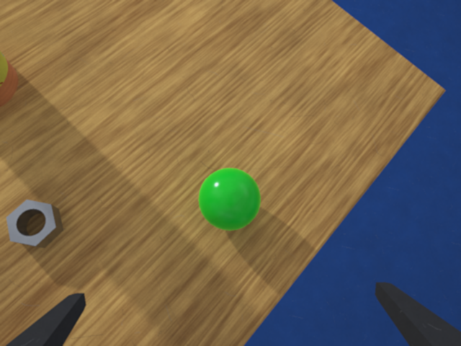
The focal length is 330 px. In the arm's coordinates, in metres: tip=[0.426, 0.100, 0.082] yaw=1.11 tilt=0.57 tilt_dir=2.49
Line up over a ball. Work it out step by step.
Ball: pixel (229, 199)
Going straight down, the gripper lands at: (207, 287)
Error right in the picture ≈ 0.012 m
Error up in the picture ≈ 0.048 m
Picture right, in the arm's axes = (cos(yaw), sin(yaw)) = (cos(1.11), sin(1.11)) = (0.445, 0.896)
Picture up, in the arm's axes = (-sin(yaw), cos(yaw)) = (-0.896, 0.445)
Move = error right × picture right + error up × picture up = 0.012 × (0.445, 0.896) + 0.048 × (-0.896, 0.445) = (-0.038, 0.032) m
New position = tip + move = (0.426, 0.100) + (-0.038, 0.032) = (0.388, 0.132) m
Length of the move = √((-0.038)² + 0.032²) = 0.050 m
Lined up before the move (within 0.02 m)? 0.050 ≥ 0.02, so no
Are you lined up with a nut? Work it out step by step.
Nut: pixel (24, 216)
Going straight down, the gripper lands at: (207, 287)
Error right in the picture ≈ -0.113 m
Error up in the picture ≈ 0.045 m
Picture right, in the arm's axes = (cos(yaw), sin(yaw)) = (cos(1.11), sin(1.11)) = (0.445, 0.896)
Picture up, in the arm's axes = (-sin(yaw), cos(yaw)) = (-0.896, 0.445)
Move = error right × picture right + error up × picture up = -0.113 × (0.445, 0.896) + 0.045 × (-0.896, 0.445) = (-0.091, -0.081) m
New position = tip + move = (0.426, 0.100) + (-0.091, -0.081) = (0.335, 0.019) m
Length of the move = √((-0.091)² + (-0.081)²) = 0.122 m
Lined up (within 0.02 m)? 0.122 ≥ 0.02, so no
